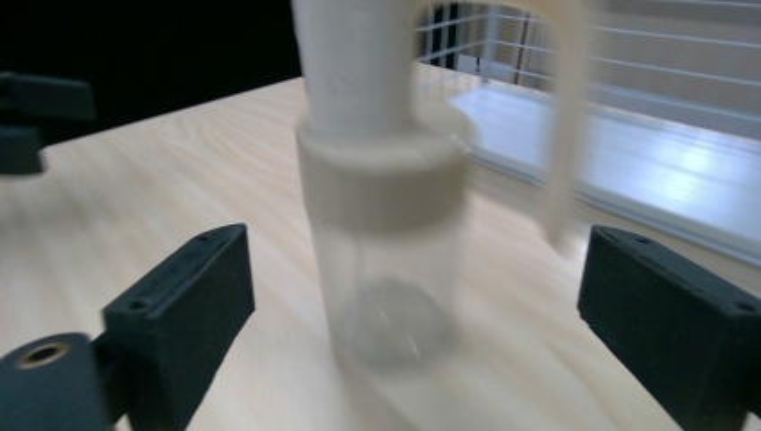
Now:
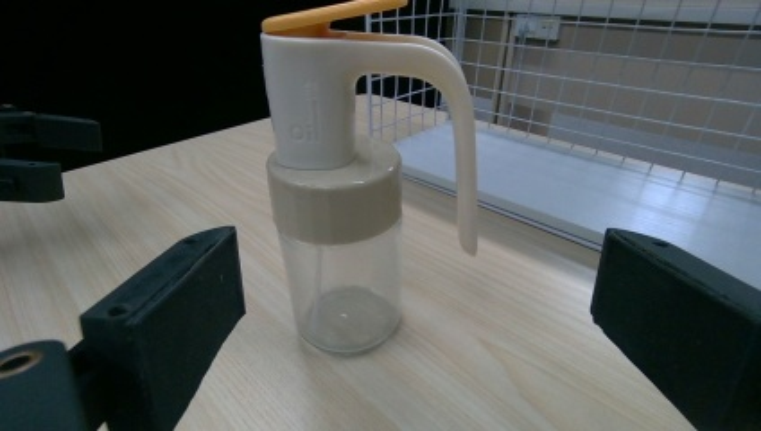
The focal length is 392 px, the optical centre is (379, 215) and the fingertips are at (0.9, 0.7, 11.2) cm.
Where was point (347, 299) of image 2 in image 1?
[391, 300]
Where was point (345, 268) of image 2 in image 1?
[390, 262]
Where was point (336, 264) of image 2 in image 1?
[380, 257]
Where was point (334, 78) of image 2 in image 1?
[390, 10]
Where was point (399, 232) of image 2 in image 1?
[455, 218]
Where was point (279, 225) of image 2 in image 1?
[310, 207]
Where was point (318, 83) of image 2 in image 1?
[370, 16]
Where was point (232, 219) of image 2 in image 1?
[247, 199]
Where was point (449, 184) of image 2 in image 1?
[494, 157]
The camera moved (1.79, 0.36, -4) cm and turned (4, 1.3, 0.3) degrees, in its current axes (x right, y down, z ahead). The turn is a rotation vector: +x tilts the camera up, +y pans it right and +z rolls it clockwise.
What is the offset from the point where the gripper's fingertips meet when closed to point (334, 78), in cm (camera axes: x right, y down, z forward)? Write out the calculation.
In image 1: (390, 10)
Lens distortion: small
Corrected for the turn = (390, 10) rotated by (-4, -1.3, -0.3) degrees = (380, 44)
Parallax in x = 380 - 334 = 46 px
Pixels from centre = 380 - 379 = 1 px
Depth = (focal length * move right - pixels from centre * move ahead) / parallax = (392 * 1.79 - 1 * (-4)) / 46 = (701.68 - (-4)) / 46 = 705.68 / 46 = 15.3 cm
Right of the camera = (x - centre x) * depth / focal length = (334 - 379) * 15.3 / 392 = -1.8 cm
Down from the camera = (y - centre y) * depth / focal length = (78 - 215) * 15.3 / 392 = -5.3 cm
Offset = (right, down, depth) - fingertips = (-1.8, -5.3, 15.3) - (0.9, 0.7, 11.2) = (-2.7, -6.0, 4.1) cm
Between the fingers? no
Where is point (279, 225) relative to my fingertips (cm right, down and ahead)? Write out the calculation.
In image 1: (310, 207)
Lens distortion: small
Corrected for the turn = (310, 207) rotated by (-4, -1.3, -0.3) degrees = (301, 235)
Parallax in x = 301 - 279 = 22 px
Pixels from centre = 301 - 379 = -78 px
Depth = (focal length * move right - pixels from centre * move ahead) / parallax = (392 * 1.79 - (-78) * (-4)) / 22 = (701.68 - 312) / 22 = 389.68 / 22 = 17.7 cm
Right of the camera = (x - centre x) * depth / focal length = (279 - 379) * 17.7 / 392 = -4.5 cm
Down from the camera = (y - centre y) * depth / focal length = (225 - 215) * 17.7 / 392 = 0.5 cm
Offset = (right, down, depth) - fingertips = (-4.5, 0.5, 17.7) - (0.9, 0.7, 11.2) = (-5.4, -0.2, 6.5) cm
Between the fingers? no
